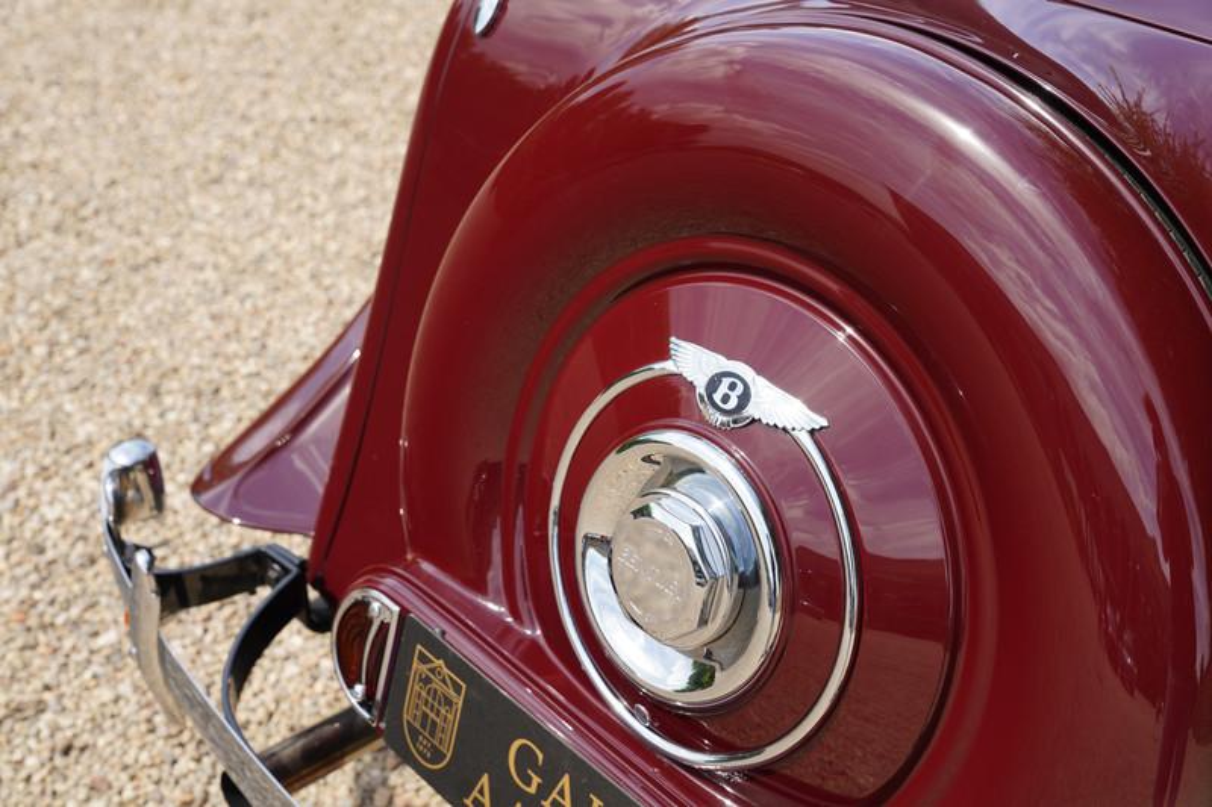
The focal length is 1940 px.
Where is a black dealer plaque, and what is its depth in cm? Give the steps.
Location: (479, 735)
Endpoints: (394, 677), (630, 801)
Size in the image = √((630 - 394)² + (801 - 677)²) = 267 px
Actual size ≈ 24.0 cm
Distance = focal length · actual size / size in the image = 1940 · 24.0 / 267 = 174.4 cm
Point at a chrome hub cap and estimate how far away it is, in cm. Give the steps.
Location: (677, 567)
Endpoints: (647, 433), (708, 703)
Size in the image = √((708 - 647)² + (703 - 433)²) = 277 px
Actual size ≈ 22.3 cm
Distance = focal length · actual size / size in the image = 1940 · 22.3 / 277 = 156.2 cm
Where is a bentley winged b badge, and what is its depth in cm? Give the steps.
Location: (738, 392)
Endpoints: (670, 356), (815, 430)
Size in the image = √((815 - 670)² + (430 - 356)²) = 163 px
Actual size ≈ 12.9 cm
Distance = focal length · actual size / size in the image = 1940 · 12.9 / 163 = 153.5 cm
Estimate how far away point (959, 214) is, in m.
1.385
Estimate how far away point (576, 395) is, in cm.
169.2
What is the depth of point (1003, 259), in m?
1.370
